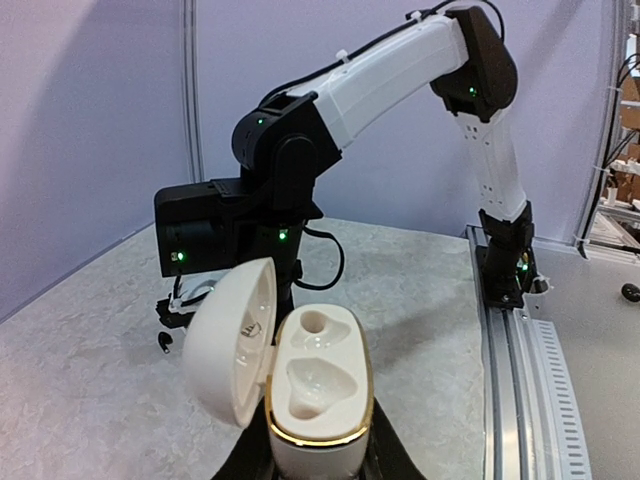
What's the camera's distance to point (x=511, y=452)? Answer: Somewhere near 0.257 meters.
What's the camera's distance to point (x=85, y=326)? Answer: Somewhere near 0.416 meters.
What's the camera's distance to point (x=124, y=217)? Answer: Somewhere near 0.705 meters.
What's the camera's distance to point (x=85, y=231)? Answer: Somewhere near 0.598 meters.
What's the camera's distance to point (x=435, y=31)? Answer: Somewhere near 0.263 meters.
